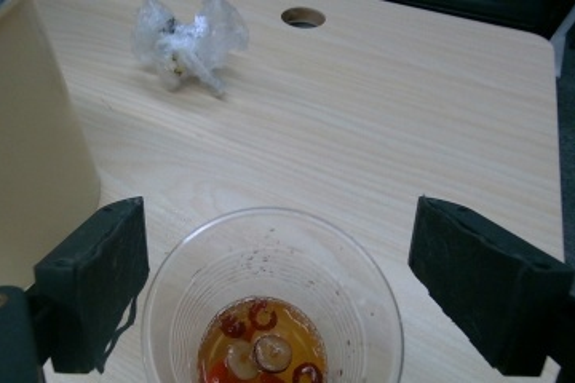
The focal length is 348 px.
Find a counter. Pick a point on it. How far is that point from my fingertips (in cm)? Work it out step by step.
Where the fingertips would meet: pixel (274, 217), depth ≈ 11.2 cm
Counter: pixel (404, 128), depth ≈ 27.9 cm
Ahead = object depth − fingertip depth = 27.9 − 11.2 = 16.7 cm
Right of the fingertips ≈ 11.9 cm
Down from the fingertips ≈ -6.0 cm
Distance = √(ahead² + right² + down²) = √(16.7² + 11.9² + (-6.0)²) = 21.4 cm
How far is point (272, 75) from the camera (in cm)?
32.0
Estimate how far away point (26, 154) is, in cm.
16.0
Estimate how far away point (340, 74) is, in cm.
32.3
